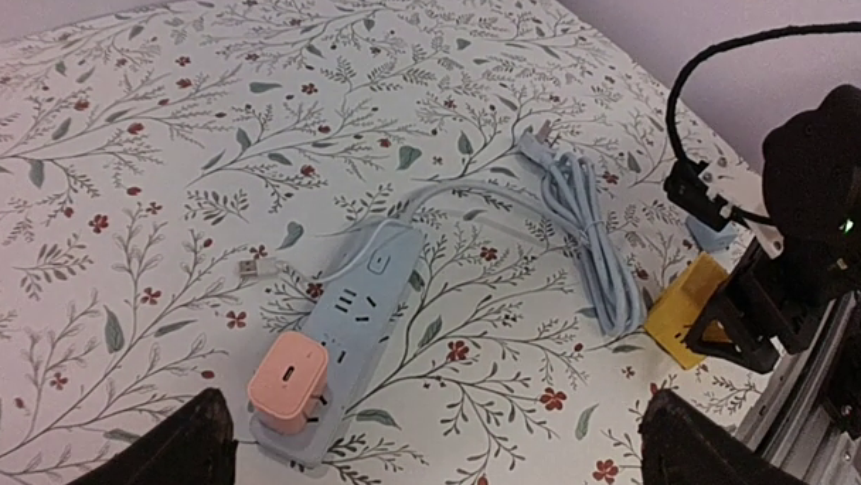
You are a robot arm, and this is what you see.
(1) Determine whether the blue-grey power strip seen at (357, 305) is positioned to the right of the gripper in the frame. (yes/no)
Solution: no
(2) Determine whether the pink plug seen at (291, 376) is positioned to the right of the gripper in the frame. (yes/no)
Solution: no
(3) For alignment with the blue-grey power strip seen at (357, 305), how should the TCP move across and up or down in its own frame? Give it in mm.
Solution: left by 49 millimetres / down by 103 millimetres
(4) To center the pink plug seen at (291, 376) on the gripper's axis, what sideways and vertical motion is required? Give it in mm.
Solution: left by 68 millimetres / down by 83 millimetres
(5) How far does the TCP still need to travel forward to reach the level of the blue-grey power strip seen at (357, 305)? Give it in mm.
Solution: ~164 millimetres
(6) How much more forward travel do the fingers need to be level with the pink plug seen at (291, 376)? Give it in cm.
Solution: ~8.5 centimetres
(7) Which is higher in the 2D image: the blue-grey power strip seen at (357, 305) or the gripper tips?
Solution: the blue-grey power strip seen at (357, 305)
